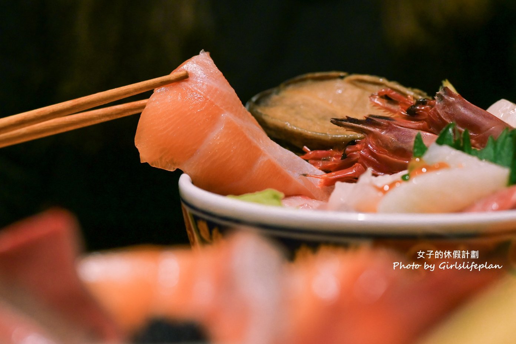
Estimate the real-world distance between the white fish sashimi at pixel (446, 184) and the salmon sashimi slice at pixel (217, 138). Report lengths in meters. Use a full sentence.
The estimated distance from the salmon sashimi slice at pixel (217, 138) to the white fish sashimi at pixel (446, 184) is 0.094 m.
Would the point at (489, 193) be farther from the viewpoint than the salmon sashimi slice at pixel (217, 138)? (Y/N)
N
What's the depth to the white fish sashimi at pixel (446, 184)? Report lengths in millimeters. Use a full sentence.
The z-distance from the camera to the white fish sashimi at pixel (446, 184) is 202 mm.
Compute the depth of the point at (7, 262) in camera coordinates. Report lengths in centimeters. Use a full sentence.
The camera is separated from the point at (7, 262) by 12.0 cm.
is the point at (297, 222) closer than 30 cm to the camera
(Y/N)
Y
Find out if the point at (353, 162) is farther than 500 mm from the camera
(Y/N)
N
